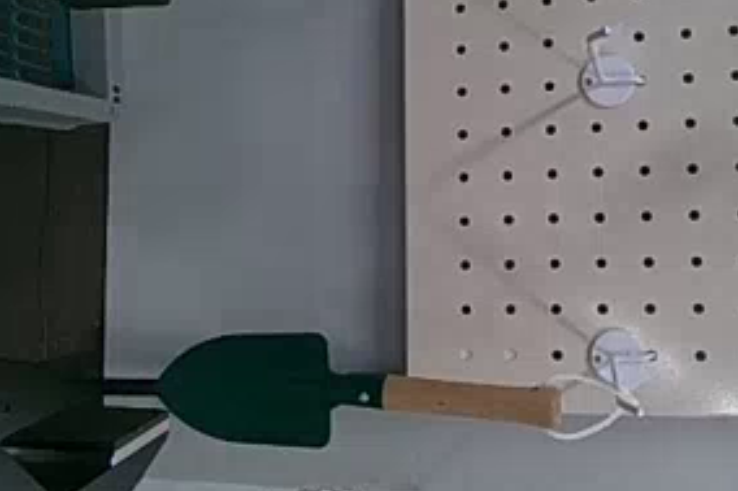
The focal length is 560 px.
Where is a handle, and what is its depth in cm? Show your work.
Position in the image: (526, 406)
Endpoints: (382, 395), (559, 408)
Apparent size = sqrt((559 - 382)^2 + (408 - 395)^2) = 177 px
True size ≈ 8.8 cm
Depth = focal length * true size / apparent size = 560 * 8.8 / 177 = 27.8 cm
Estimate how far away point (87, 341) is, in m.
0.434
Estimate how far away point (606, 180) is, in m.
0.359
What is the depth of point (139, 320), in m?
0.445
